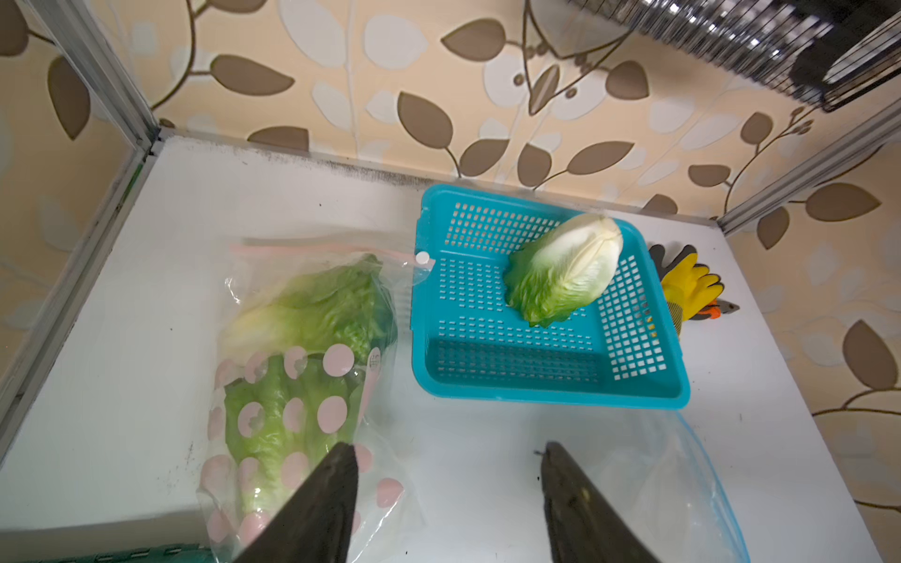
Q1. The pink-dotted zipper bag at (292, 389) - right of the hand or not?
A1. No.

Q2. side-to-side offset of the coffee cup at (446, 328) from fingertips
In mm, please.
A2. This photo doesn't show any coffee cup.

